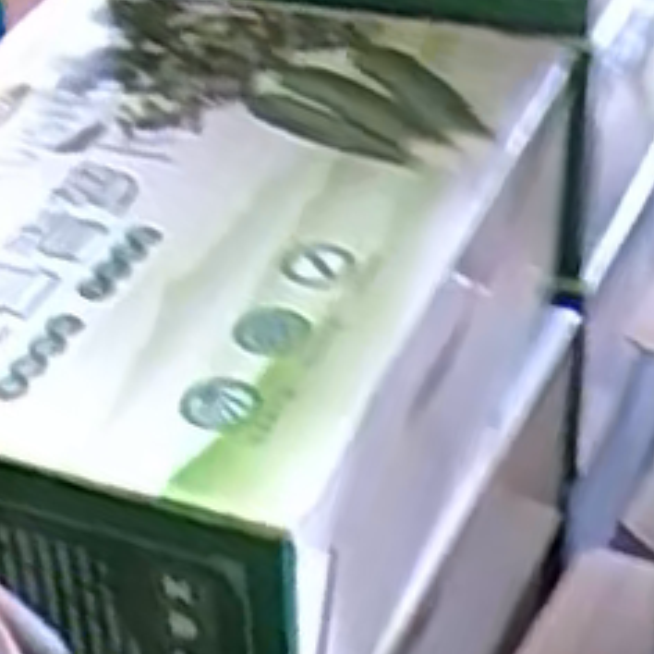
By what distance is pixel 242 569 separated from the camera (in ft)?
1.642

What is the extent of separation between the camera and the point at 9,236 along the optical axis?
0.636m

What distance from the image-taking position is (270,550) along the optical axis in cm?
49.0

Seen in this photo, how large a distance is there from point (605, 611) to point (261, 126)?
32.8cm

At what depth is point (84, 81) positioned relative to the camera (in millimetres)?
739

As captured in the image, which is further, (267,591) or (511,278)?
(511,278)

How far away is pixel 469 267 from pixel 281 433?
0.310m

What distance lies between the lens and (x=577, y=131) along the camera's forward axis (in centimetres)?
81.5

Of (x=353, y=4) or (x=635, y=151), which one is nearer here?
(x=353, y=4)

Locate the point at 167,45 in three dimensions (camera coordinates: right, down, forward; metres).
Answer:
(-0.080, -0.141, 0.773)

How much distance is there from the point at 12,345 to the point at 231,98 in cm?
20.2

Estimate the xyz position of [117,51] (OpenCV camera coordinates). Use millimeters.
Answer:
(-103, -137, 762)

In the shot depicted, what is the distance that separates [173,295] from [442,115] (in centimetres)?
17.6

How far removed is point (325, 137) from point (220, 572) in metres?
0.258

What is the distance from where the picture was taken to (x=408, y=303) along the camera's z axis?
1.897 ft

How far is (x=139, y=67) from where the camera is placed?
0.750 metres

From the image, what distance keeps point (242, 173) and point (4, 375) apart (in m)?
0.161

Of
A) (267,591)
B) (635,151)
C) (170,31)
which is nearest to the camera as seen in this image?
(267,591)

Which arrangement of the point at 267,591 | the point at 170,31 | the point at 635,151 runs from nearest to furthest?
the point at 267,591
the point at 170,31
the point at 635,151

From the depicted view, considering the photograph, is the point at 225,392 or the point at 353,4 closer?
the point at 225,392

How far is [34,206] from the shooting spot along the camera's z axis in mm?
656

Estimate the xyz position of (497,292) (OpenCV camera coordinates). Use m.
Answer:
(0.087, -0.018, 0.816)

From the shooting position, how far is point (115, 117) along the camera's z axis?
713mm
